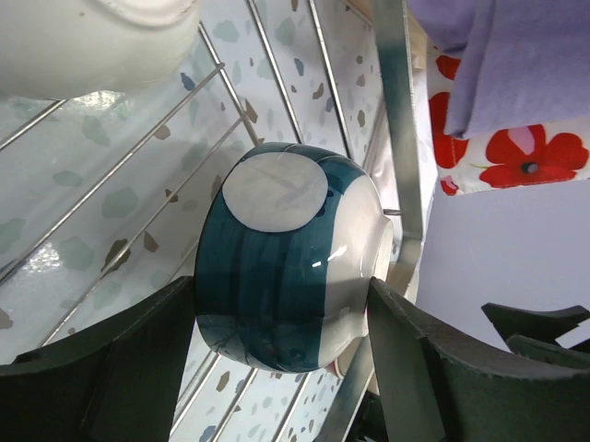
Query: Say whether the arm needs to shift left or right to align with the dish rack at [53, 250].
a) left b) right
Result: a) left
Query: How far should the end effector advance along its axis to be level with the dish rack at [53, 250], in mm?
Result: 15 mm.
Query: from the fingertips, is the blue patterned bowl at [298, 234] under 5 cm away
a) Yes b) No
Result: a) Yes
